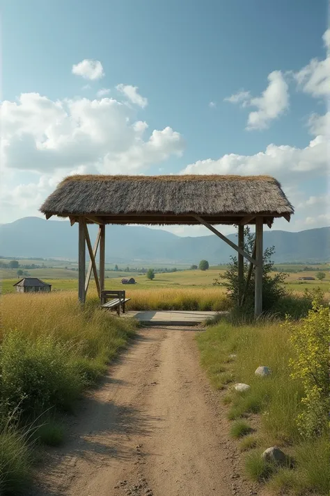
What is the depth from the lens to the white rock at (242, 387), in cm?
528.1
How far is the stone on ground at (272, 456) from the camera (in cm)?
346.7
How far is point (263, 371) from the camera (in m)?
5.426
